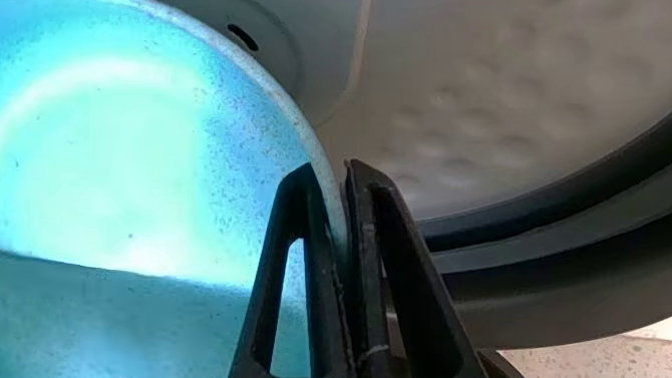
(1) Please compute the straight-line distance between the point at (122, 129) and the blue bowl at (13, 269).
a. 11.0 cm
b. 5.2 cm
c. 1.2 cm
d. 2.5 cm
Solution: b.
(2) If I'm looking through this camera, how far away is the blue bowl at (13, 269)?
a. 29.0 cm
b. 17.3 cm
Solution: b.
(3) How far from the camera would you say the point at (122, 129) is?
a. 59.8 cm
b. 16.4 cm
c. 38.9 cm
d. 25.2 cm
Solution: b.
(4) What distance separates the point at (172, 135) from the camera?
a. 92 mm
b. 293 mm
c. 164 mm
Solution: c.
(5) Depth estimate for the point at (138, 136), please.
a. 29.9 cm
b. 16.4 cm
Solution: b.
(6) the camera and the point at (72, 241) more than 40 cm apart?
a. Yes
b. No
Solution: b.
